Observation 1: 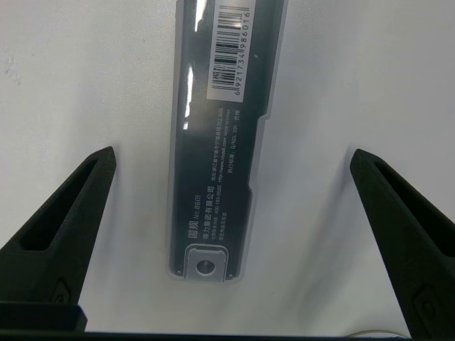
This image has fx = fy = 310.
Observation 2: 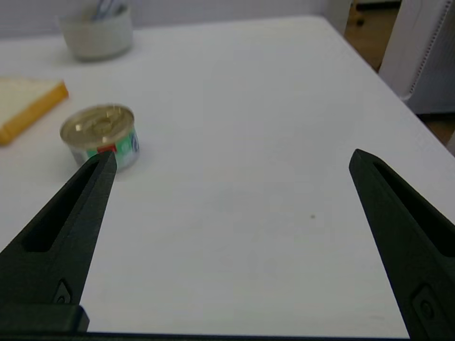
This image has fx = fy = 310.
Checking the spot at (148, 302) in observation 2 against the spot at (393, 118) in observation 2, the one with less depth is the spot at (148, 302) in observation 2.
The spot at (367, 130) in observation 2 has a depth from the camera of 31.3 cm.
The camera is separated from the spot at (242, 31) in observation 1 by 10.7 cm.
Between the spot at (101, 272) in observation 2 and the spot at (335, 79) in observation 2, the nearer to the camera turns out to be the spot at (101, 272) in observation 2.
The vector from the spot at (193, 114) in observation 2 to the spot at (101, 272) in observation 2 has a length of 19.6 cm.
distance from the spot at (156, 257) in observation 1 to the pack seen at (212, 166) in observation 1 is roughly 6.4 cm
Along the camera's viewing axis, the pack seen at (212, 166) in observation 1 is 12.1 cm out.
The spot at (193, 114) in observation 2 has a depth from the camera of 34.1 cm.
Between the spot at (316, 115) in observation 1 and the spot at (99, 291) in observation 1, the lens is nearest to the spot at (316, 115) in observation 1.
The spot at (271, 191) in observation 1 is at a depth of 14.4 cm.
